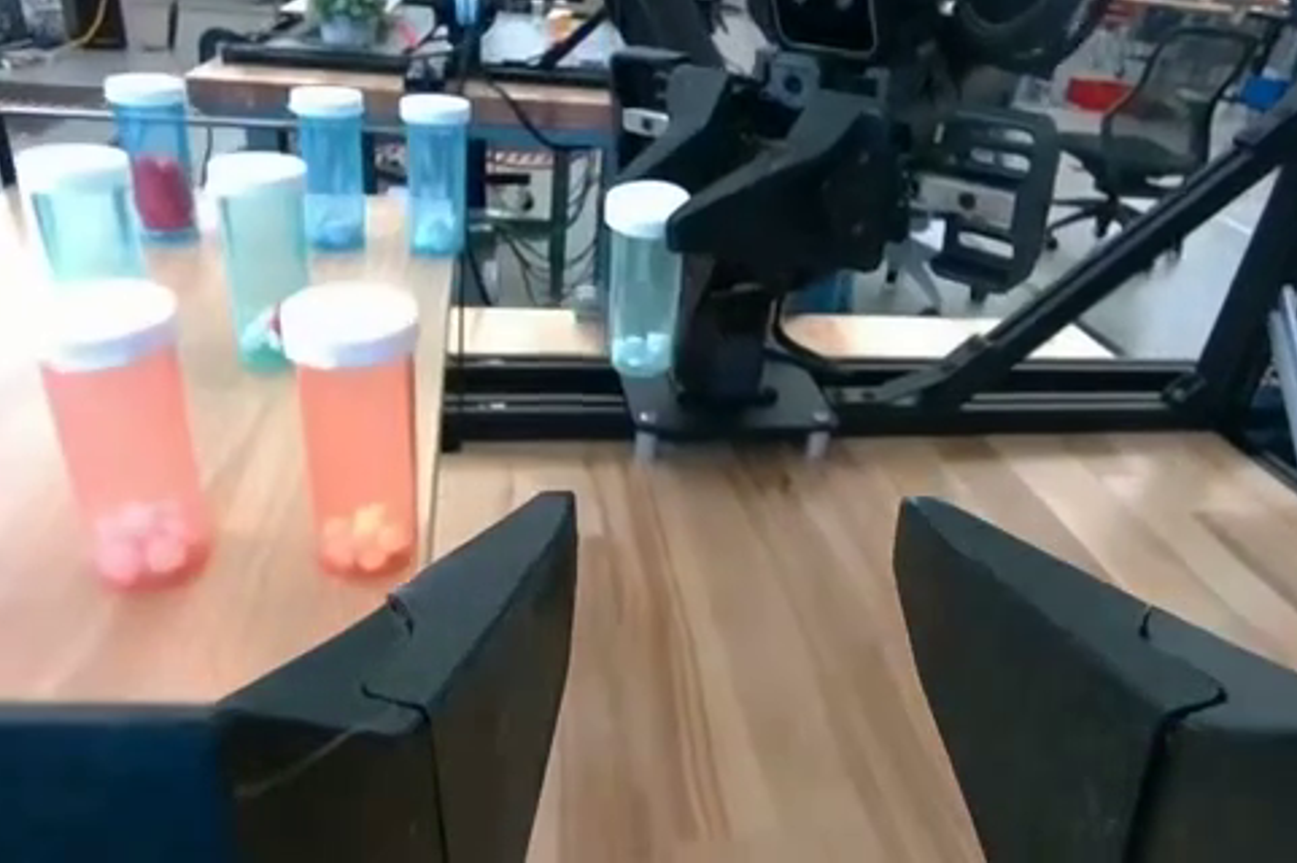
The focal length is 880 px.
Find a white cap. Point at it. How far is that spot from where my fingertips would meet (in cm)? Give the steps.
Where the fingertips would meet: pixel (755, 538), depth ~ 11.0 cm
White cap: pixel (349, 322), depth ~ 16.9 cm
Ahead = object depth - fingertip depth = 16.9 - 11.0 = 5.9 cm
Right of the fingertips ~ -7.3 cm
Down from the fingertips ~ -3.1 cm
Distance = sqrt(ahead**2 + right**2 + down**2) = sqrt(5.9**2 + (-7.3)**2 + (-3.1)**2) = 9.9 cm
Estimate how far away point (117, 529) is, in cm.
17.8
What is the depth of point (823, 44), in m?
0.33
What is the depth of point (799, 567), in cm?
43.8
